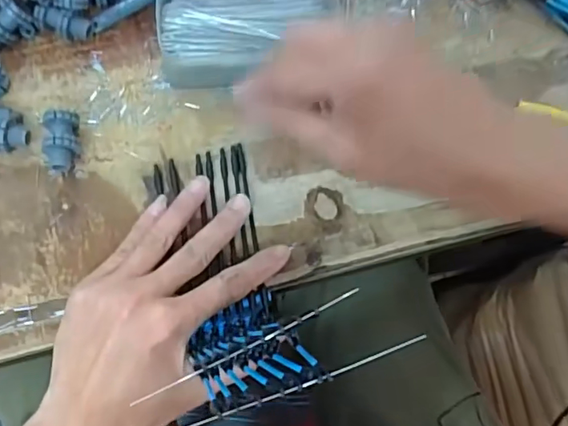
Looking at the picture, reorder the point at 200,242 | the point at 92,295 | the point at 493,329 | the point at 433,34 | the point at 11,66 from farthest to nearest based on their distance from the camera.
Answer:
the point at 493,329 → the point at 433,34 → the point at 11,66 → the point at 200,242 → the point at 92,295

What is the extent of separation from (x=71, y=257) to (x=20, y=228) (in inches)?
1.52

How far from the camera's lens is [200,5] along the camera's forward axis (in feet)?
1.14

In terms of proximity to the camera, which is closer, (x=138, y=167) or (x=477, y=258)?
(x=138, y=167)

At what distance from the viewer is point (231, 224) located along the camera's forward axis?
31.6 cm

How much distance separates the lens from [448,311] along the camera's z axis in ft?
3.48

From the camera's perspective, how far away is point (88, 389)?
0.26 metres

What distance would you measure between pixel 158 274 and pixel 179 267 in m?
0.01

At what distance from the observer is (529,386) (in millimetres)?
912

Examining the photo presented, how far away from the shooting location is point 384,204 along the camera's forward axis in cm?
35.5

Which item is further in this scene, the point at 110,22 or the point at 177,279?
the point at 110,22

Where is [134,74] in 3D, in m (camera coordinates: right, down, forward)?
(-0.104, -0.097, 0.354)

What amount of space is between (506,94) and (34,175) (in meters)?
0.33

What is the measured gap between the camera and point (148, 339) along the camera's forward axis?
266mm

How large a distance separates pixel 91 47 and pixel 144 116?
0.07 m

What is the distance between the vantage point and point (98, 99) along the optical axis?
34.5 centimetres

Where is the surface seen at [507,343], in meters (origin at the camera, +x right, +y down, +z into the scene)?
(0.365, 0.219, 0.943)

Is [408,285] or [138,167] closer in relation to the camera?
[138,167]

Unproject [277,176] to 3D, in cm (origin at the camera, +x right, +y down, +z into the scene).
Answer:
(-0.5, -2.4, 34.9)

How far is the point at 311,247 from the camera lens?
0.34 metres

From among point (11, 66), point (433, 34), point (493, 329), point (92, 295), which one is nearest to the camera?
point (92, 295)

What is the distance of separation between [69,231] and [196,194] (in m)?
0.09

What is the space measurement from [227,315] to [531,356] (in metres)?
0.75
